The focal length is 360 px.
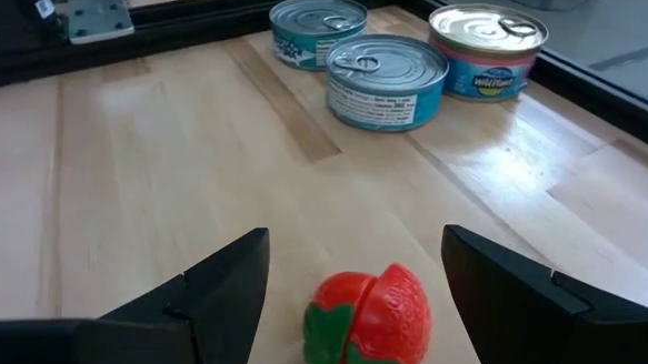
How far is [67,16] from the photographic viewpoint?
32.6 centimetres

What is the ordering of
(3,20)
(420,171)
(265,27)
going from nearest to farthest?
(420,171)
(3,20)
(265,27)

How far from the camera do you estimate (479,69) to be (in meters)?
0.254

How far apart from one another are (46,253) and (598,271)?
0.891 ft

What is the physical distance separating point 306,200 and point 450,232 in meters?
0.115

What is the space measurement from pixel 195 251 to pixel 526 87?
0.275 meters

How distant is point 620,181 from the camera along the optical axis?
0.699 feet

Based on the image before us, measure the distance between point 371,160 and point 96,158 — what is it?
0.177 m

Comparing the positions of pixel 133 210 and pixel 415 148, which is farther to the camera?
pixel 415 148

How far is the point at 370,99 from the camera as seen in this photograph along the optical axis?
0.762 ft

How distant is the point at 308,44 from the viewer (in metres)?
0.294

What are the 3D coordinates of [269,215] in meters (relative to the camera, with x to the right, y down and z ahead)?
(-0.030, 0.018, 0.198)

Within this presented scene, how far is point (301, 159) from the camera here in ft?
0.758

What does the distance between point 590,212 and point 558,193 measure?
0.73 inches

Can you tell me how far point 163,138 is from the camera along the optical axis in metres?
0.247

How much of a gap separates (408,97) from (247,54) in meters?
0.174

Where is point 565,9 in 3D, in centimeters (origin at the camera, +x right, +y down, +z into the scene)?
(181.1, -129.7, 268.5)

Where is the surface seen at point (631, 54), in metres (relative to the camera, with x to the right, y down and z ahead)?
(1.859, -0.768, 2.151)

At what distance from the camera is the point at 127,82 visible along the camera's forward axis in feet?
0.990

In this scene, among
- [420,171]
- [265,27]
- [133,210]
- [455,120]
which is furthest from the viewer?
[265,27]

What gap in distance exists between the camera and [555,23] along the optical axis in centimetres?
249.4

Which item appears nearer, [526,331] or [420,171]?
[526,331]

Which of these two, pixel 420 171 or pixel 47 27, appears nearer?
pixel 420 171
